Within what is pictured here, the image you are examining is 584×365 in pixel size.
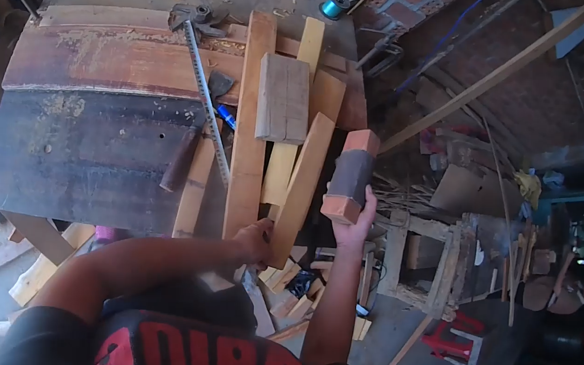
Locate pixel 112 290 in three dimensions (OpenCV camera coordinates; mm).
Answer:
(-191, 118, 250)

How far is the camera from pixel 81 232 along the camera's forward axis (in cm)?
98.9

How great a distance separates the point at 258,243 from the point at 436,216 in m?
1.336

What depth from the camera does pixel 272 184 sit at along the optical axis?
0.580 metres

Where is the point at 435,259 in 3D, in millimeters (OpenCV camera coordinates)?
(838, 414, 1449)

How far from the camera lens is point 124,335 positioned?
165mm

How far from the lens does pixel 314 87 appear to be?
62.6 centimetres

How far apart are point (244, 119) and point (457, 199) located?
1382mm

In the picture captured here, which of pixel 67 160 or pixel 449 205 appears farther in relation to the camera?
pixel 449 205

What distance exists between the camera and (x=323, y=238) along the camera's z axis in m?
0.627

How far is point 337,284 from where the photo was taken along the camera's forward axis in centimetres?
47.9

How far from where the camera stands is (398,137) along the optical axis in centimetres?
129.1

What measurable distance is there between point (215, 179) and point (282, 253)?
19.5 cm

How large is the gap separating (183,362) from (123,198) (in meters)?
0.400

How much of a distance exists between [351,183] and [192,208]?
30.2 centimetres

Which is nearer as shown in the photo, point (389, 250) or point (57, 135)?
point (57, 135)

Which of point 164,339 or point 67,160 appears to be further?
point 67,160

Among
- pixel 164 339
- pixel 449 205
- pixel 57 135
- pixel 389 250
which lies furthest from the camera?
pixel 389 250

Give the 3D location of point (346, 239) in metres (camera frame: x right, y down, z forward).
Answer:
(0.100, 0.102, 0.508)

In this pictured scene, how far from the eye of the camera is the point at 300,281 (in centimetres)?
137.0

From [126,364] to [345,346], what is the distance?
0.387 meters

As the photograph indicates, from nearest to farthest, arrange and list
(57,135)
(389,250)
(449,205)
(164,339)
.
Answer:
(164,339) < (57,135) < (449,205) < (389,250)

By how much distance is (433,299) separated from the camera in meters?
1.206
